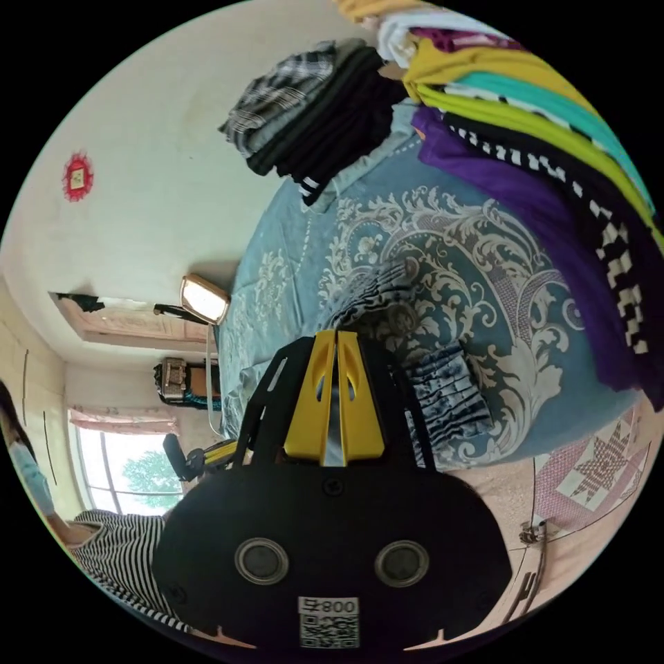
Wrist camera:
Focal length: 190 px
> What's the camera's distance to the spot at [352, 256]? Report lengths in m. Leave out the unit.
0.448
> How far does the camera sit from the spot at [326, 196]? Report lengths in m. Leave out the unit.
0.504
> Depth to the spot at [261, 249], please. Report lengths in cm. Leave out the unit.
101.5
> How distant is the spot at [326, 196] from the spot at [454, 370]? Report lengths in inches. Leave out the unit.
23.0
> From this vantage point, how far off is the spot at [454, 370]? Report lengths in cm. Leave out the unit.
22.9
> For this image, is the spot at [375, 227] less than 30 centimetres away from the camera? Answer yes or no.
No
